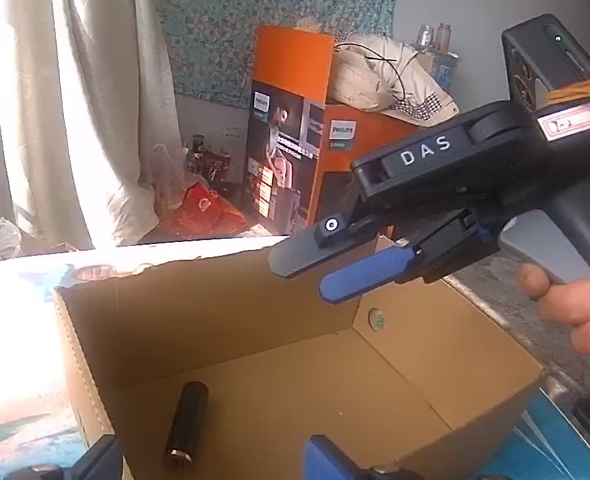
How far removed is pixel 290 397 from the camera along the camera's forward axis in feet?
1.389

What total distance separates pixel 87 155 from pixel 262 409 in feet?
3.512

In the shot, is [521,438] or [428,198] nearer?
[428,198]

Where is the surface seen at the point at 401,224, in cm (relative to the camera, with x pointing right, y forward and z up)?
(5.4, 24.8, 0.9)

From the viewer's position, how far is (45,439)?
0.324 m

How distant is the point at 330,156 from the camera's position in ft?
5.115

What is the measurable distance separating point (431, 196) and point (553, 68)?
0.091 meters

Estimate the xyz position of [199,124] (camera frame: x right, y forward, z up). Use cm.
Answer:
(-40.3, 209.5, 51.6)

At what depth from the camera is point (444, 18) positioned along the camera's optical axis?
8.035 feet

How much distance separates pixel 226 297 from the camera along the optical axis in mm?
420

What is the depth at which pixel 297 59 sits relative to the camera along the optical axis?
60.60 inches

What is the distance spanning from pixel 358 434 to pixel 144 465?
182mm

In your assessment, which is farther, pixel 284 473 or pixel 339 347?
pixel 339 347

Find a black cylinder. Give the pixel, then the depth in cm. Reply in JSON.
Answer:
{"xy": [186, 424], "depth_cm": 35.2}

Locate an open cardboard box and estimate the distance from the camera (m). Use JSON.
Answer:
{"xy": [209, 309], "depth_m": 0.415}

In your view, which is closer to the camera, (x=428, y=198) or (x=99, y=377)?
(x=428, y=198)

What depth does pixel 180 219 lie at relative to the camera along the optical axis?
1.632 metres

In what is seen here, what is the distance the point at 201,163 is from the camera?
2.097m

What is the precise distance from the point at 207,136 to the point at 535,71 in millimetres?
2027
